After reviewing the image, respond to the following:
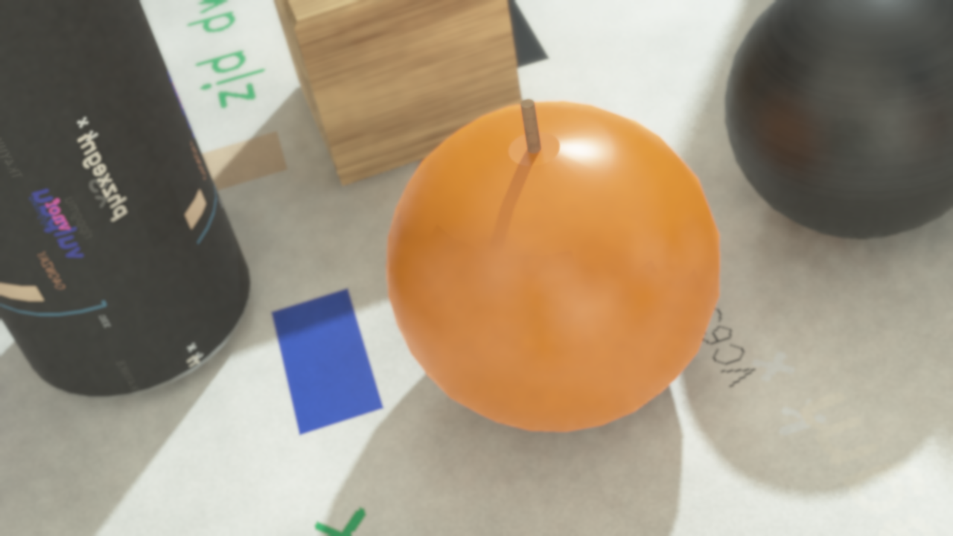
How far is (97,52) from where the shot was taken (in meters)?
0.214

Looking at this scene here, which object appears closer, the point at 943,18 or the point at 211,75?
the point at 943,18

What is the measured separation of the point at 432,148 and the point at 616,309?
0.113 meters

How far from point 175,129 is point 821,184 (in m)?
0.127

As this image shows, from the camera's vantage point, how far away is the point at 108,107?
0.220m

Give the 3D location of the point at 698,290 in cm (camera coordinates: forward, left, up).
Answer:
(21.6, -3.9, -0.4)

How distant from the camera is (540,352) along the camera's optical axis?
0.680ft

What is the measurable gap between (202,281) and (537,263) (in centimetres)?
8.6

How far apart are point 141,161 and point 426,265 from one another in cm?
6.1

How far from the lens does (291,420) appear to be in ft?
0.840

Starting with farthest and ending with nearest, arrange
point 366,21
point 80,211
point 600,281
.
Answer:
point 366,21, point 80,211, point 600,281

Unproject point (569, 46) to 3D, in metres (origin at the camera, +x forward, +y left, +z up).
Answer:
(0.333, -0.025, 0.060)

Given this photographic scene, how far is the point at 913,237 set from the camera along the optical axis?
266 mm

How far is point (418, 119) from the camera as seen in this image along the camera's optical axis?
0.299 m

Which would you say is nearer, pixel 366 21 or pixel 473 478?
pixel 473 478

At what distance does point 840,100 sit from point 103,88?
0.136m

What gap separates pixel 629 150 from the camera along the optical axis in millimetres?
216

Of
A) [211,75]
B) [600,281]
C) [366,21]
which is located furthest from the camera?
[211,75]

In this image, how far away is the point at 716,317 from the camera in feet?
0.847

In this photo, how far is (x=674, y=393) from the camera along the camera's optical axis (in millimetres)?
246

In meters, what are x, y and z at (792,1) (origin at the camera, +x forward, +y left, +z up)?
(0.244, -0.063, 0.053)

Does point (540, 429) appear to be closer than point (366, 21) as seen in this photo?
Yes

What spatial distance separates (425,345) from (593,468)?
44 mm
